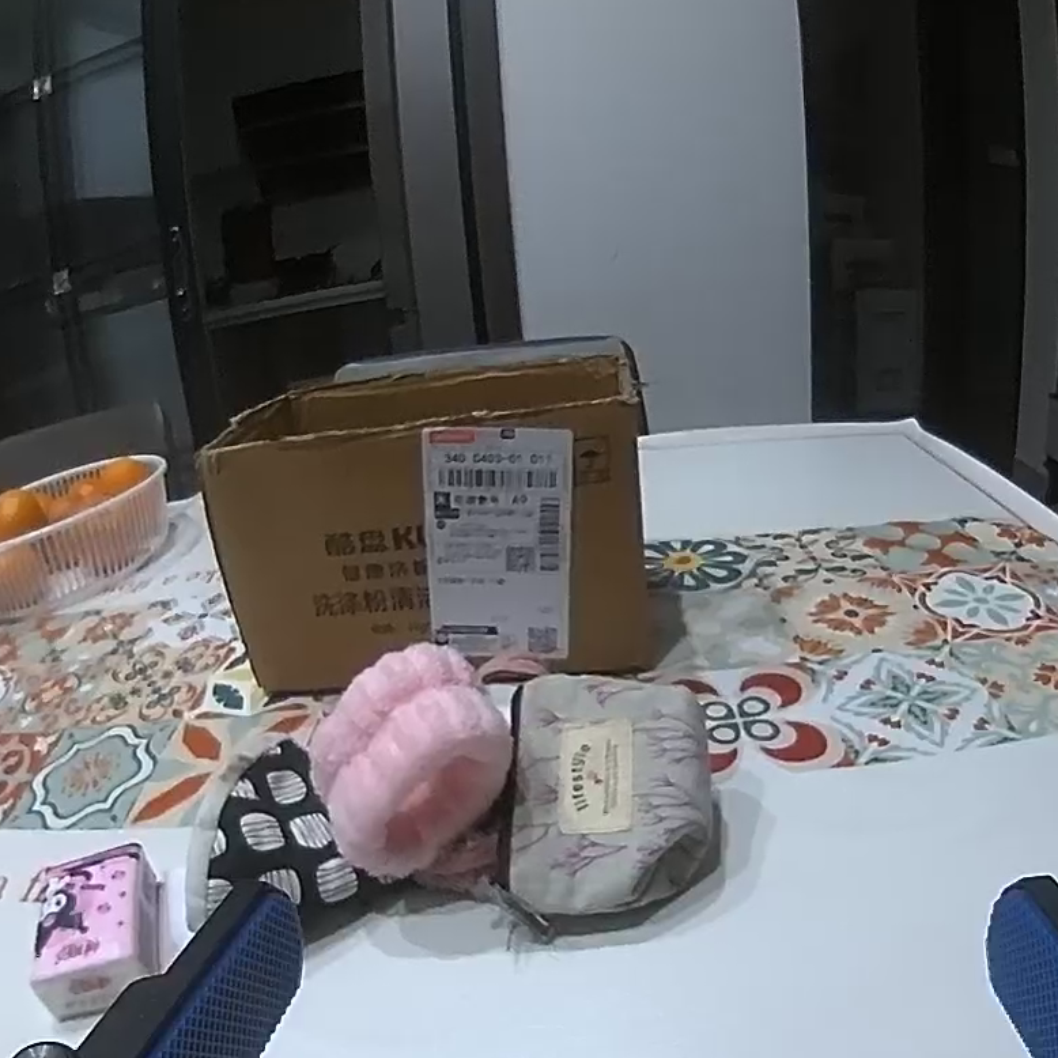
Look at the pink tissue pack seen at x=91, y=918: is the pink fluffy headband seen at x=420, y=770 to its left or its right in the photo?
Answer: Right.
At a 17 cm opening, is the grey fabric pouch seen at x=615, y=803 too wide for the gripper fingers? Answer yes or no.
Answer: No.
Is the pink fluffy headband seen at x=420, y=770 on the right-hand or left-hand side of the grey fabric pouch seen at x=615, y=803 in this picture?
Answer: Left.
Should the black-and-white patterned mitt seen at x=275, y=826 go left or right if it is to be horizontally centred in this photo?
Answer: Right.
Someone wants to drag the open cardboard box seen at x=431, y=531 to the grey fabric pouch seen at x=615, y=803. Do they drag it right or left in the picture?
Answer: Right.
